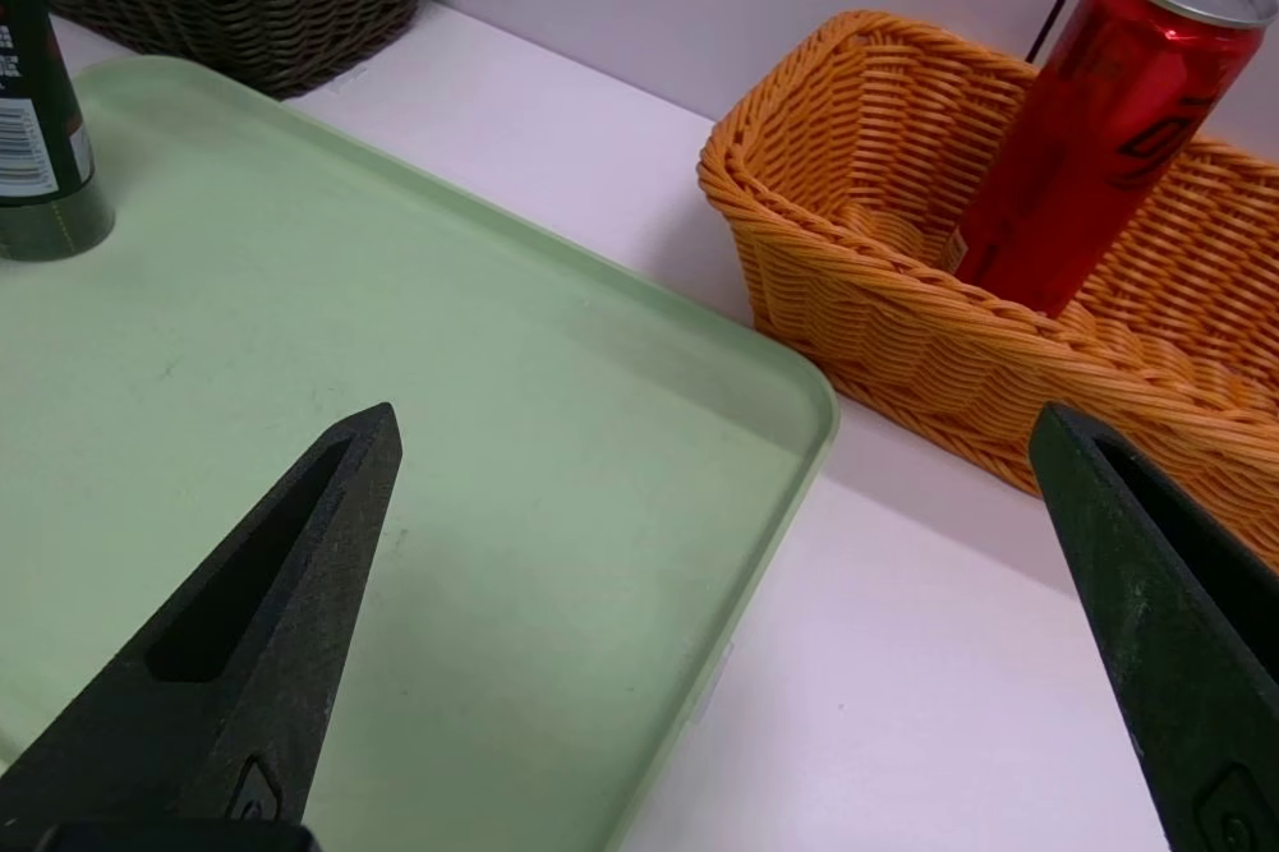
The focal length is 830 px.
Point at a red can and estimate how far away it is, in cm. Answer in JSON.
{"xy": [1148, 59], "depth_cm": 25.8}
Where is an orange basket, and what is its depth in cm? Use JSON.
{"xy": [1250, 336], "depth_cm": 37.3}
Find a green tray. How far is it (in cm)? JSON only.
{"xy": [74, 404], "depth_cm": 28.2}
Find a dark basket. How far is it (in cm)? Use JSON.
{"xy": [279, 42], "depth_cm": 38.8}
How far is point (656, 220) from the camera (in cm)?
40.2
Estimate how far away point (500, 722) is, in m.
0.238
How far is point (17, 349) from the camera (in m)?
0.292
